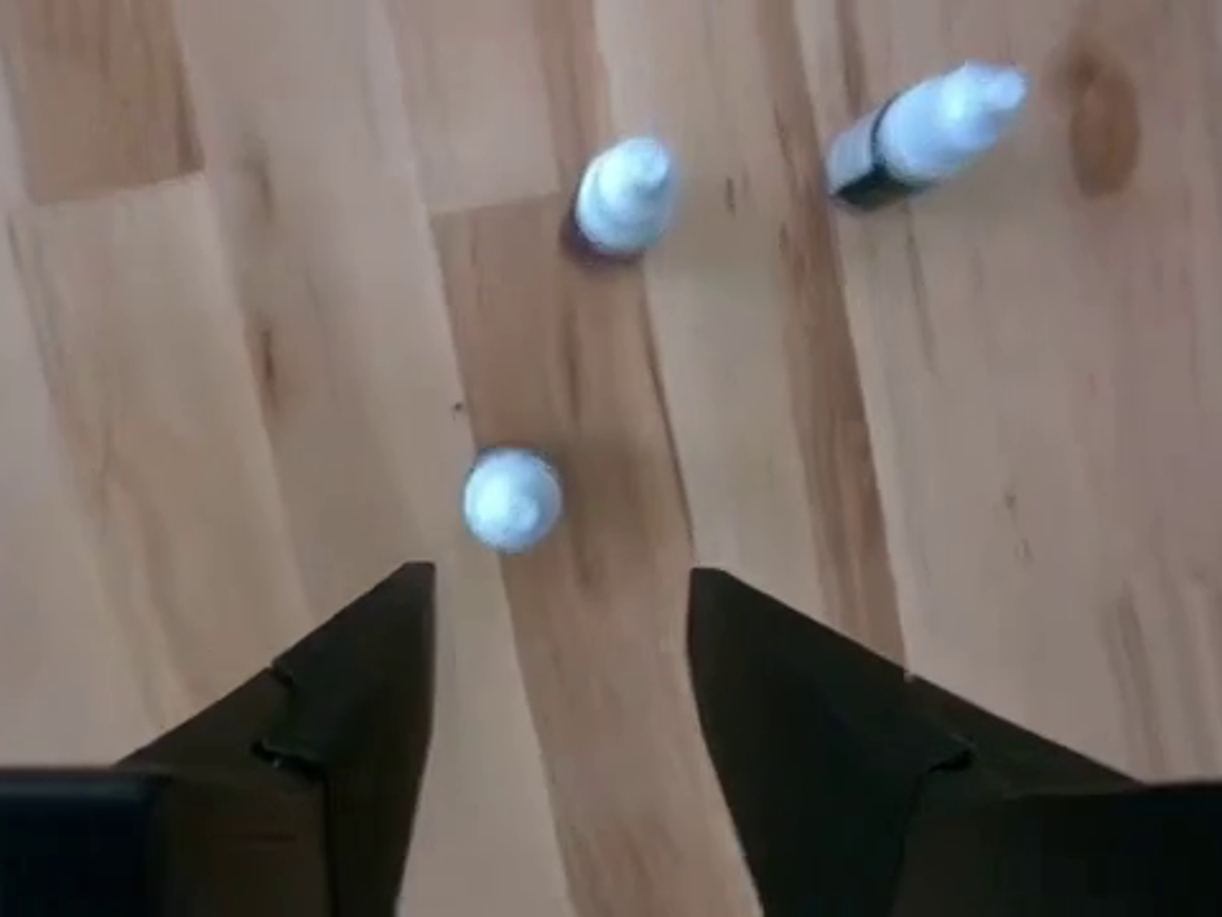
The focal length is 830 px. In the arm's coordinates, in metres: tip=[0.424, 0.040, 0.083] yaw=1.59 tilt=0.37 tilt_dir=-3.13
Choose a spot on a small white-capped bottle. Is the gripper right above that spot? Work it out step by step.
Small white-capped bottle: at (510, 492)
Where the gripper would land: (549, 557)
Gap right in the image ≈ -0.009 m
Gap up in the image ≈ 0.015 m
Image right, in the arm's axes = (cos(yaw), sin(yaw)) = (cos(1.59), sin(1.59)) = (-0.019, 1.000)
Image up, in the arm's axes = (-sin(yaw), cos(yaw)) = (-1.000, -0.019)
Move = gap right × image right + gap up × image up = -0.009 × (-0.019, 1.000) + 0.015 × (-1.000, -0.019) = (-0.015, -0.009) m
New position = tip + move = (0.424, 0.040) + (-0.015, -0.009) = (0.409, 0.031) m
Length of the move = √((-0.015)² + (-0.009)²) = 0.017 m
Lined up (within 0.02 m)? 0.017 < 0.02, so yes
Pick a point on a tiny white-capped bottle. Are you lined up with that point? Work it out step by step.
Tiny white-capped bottle: at (935, 128)
Where the gripper would land: (549, 557)
Gap right in the image ≈ 0.068 m
Gap up in the image ≈ 0.080 m
Image right, in the arm's axes = (cos(yaw), sin(yaw)) = (cos(1.59), sin(1.59)) = (-0.019, 1.000)
Image up, in the arm's axes = (-sin(yaw), cos(yaw)) = (-1.000, -0.019)
Move = gap right × image right + gap up × image up = 0.068 × (-0.019, 1.000) + 0.080 × (-1.000, -0.019) = (-0.081, 0.066) m
New position = tip + move = (0.424, 0.040) + (-0.081, 0.066) = (0.343, 0.106) m
Length of the move = √((-0.081)² + 0.066²) = 0.104 m
Lined up (within 0.02 m)? 0.104 ≥ 0.02, so no
